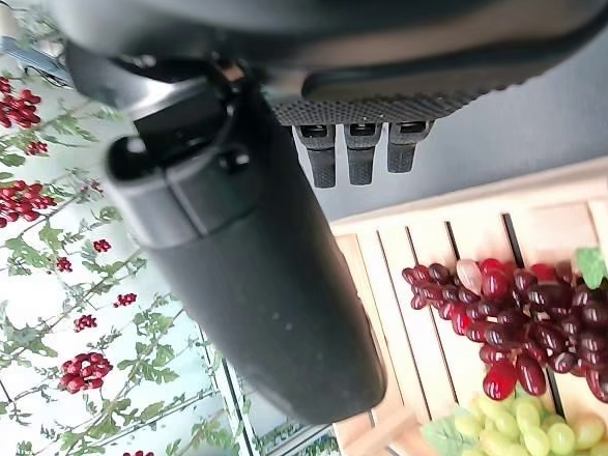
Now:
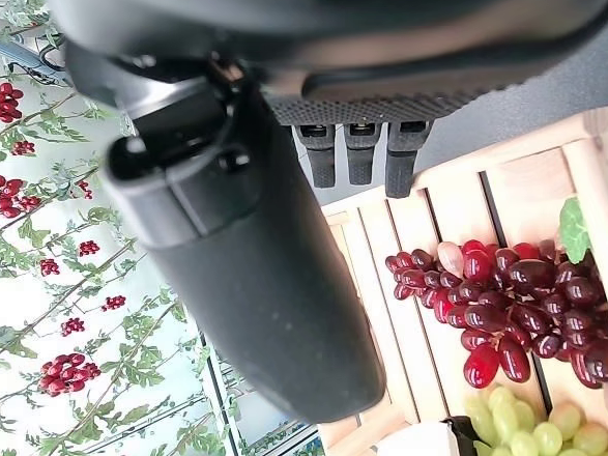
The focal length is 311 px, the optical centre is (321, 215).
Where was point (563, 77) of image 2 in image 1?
[591, 111]
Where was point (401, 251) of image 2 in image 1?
[418, 265]
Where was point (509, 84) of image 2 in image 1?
on the gripper
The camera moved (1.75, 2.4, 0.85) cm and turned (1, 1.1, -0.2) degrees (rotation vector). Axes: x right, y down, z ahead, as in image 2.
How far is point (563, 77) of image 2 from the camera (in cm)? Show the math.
Match in image 1: (591, 111)
Lens distortion: small
Corrected for the turn = (591, 111) rotated by (-1, -1.1, 0.2) degrees = (580, 120)
Disparity in y = 120 - 77 = 43 px
Pixels from centre = 120 - 215 = -95 px
Depth = (focal length * move down - pixels from centre * move ahead) / disparity = (311 * 2.4 - (-95) * 0.85) / 43 = (746.4 - (-80.75)) / 43 = 827.15 / 43 = 19.2 cm
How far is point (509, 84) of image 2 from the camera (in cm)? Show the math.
Match in image 1: it moves with the camera, so can't triangulate
Depth: about 6.0 cm
